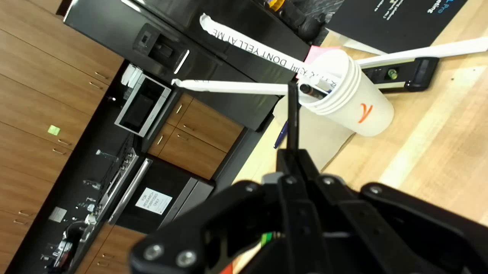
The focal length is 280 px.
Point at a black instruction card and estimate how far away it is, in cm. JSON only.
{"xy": [394, 25], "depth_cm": 42.6}
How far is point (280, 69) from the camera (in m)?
2.498
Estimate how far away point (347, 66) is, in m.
0.318
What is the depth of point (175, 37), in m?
2.174
